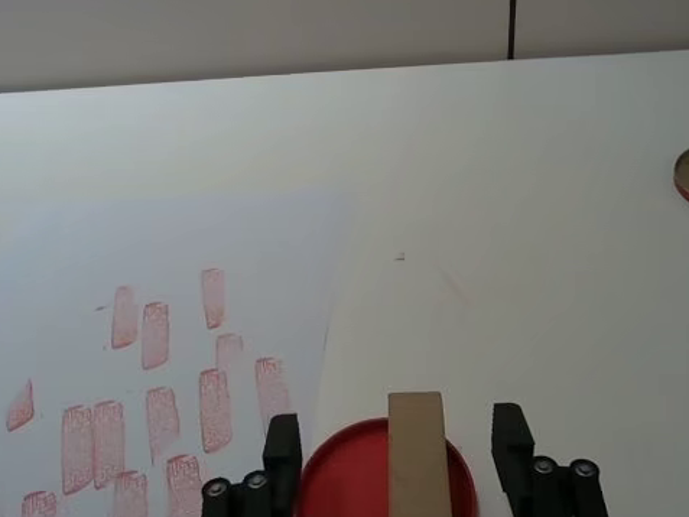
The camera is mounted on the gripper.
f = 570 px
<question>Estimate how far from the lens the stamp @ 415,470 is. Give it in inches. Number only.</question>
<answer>5.9</answer>
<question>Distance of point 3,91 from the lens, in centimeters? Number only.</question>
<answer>50.4</answer>
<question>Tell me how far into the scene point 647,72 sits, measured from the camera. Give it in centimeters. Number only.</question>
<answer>37.9</answer>
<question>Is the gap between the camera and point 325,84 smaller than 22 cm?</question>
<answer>No.</answer>
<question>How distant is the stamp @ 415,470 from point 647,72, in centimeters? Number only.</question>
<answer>34.8</answer>
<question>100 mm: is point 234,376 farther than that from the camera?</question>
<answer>Yes.</answer>
